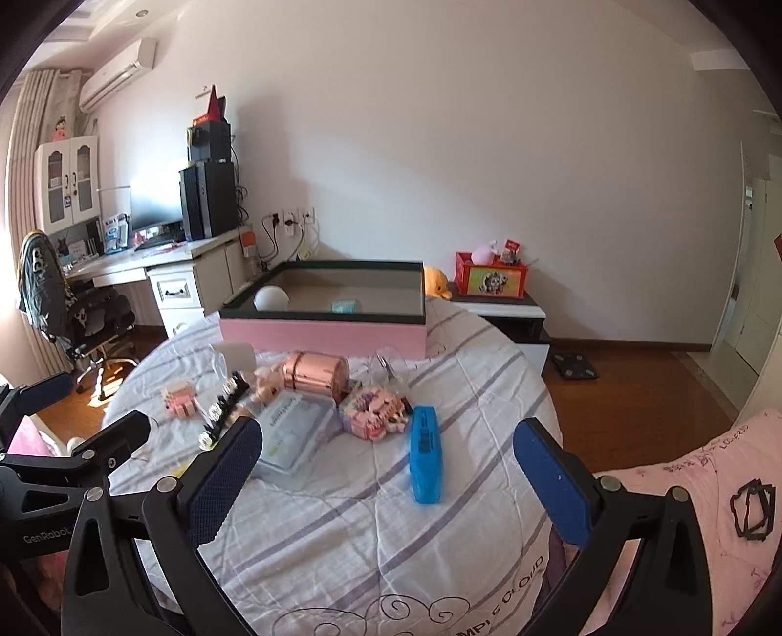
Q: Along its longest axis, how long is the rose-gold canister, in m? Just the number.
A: 0.066
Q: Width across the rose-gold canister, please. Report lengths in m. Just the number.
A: 0.038
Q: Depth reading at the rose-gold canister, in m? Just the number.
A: 0.272
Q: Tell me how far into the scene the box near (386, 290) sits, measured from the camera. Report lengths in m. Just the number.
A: 0.568
